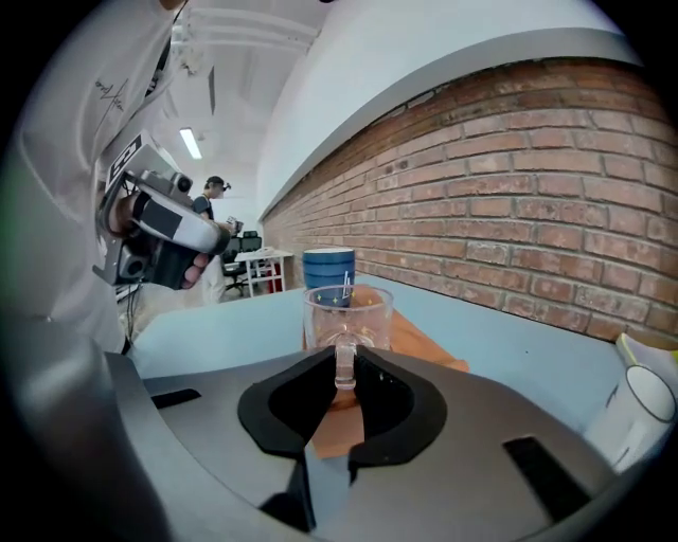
Question: Which is the more distant of the spot at pixel 427,344 and the spot at pixel 377,269?
[a] the spot at pixel 427,344
[b] the spot at pixel 377,269
Answer: [b]

Question: Tell me how far into the scene the spot at pixel 267,230 sits, measured from the camera.
[a] 3076 mm
[b] 5571 mm
Answer: [a]

Question: In this picture, how far from the camera is the spot at pixel 224,239?
[a] 112 mm
[b] 57 mm
[c] 29 mm
Answer: [a]

Question: Estimate how far from the lens the spot at pixel 428,210 is.
[a] 165 mm
[b] 274 mm
[c] 454 mm
Answer: [c]

